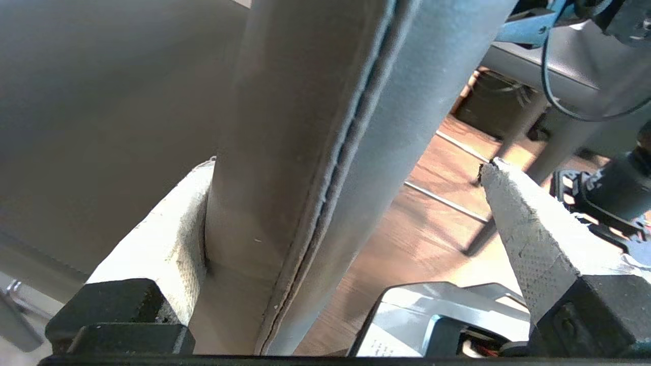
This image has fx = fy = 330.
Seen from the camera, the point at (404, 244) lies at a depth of 101 centimeters.
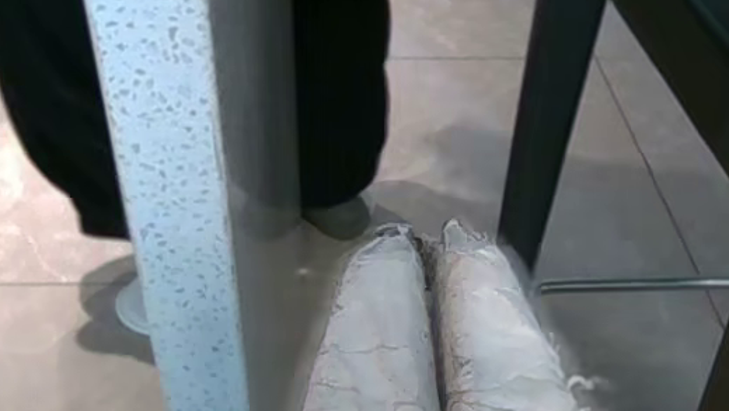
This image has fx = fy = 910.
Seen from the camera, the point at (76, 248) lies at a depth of 120 centimeters.
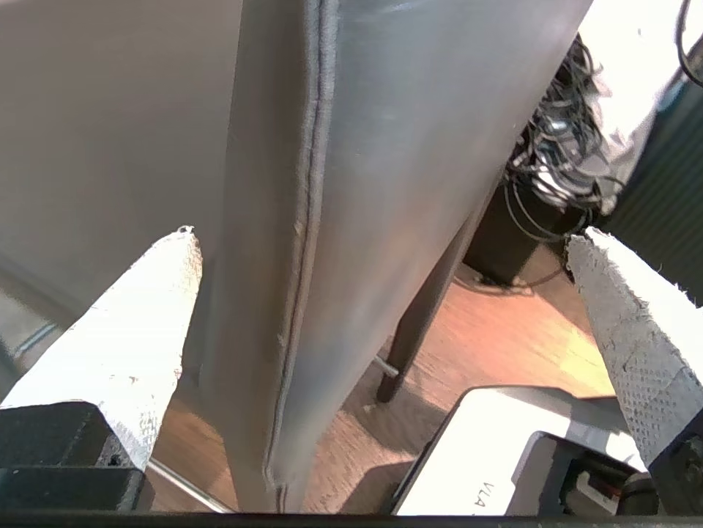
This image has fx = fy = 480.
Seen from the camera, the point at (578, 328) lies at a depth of 108 centimeters.
